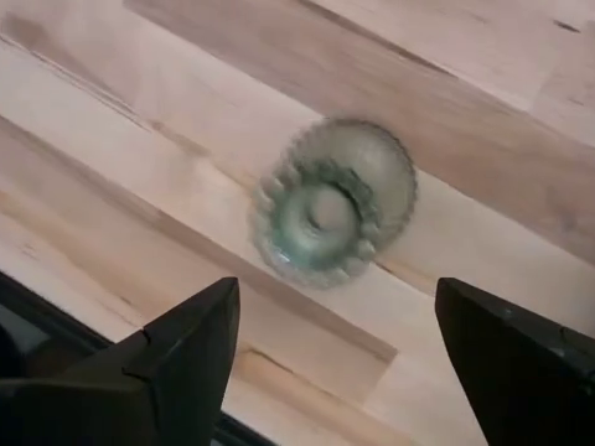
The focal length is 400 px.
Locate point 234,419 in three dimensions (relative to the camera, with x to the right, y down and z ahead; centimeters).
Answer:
(-3.9, 12.2, 24.8)

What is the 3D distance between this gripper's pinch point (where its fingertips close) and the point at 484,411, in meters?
0.042

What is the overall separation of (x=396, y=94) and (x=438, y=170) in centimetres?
4.1

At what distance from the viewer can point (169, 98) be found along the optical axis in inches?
8.48

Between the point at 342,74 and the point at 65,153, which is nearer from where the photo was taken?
the point at 342,74

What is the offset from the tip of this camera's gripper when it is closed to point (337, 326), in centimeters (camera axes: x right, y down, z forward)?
(0.9, 3.8, 11.1)

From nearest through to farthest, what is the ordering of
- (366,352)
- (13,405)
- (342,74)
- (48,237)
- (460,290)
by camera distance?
(13,405) → (460,290) → (342,74) → (366,352) → (48,237)

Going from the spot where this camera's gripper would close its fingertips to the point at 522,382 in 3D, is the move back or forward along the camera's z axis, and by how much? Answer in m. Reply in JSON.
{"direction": "back", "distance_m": 0.038}

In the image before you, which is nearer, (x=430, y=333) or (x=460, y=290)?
(x=460, y=290)

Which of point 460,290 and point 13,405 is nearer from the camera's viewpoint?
point 13,405

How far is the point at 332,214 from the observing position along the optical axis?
8.14 inches

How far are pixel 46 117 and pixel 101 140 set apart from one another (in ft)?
0.122

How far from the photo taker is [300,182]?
8.16 inches

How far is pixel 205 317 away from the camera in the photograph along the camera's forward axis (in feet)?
0.260

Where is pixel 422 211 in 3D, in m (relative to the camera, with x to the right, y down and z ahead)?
(0.062, -0.006, 0.197)

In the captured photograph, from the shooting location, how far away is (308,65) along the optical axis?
195 millimetres

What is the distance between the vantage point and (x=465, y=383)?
0.089 metres

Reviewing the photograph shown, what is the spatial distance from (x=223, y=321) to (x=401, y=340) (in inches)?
5.86

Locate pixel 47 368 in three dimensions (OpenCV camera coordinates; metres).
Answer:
(-0.165, 0.096, 0.267)

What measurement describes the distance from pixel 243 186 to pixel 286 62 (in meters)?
0.067

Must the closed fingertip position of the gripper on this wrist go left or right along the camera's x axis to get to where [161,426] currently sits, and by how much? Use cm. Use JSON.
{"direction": "left", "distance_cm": 3.5}

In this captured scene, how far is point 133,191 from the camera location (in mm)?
232

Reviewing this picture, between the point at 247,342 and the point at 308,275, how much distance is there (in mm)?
58

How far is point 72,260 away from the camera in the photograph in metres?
0.253

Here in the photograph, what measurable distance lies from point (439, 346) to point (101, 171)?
213 millimetres

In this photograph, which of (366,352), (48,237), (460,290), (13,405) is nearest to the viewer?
(13,405)

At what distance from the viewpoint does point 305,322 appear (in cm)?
22.4
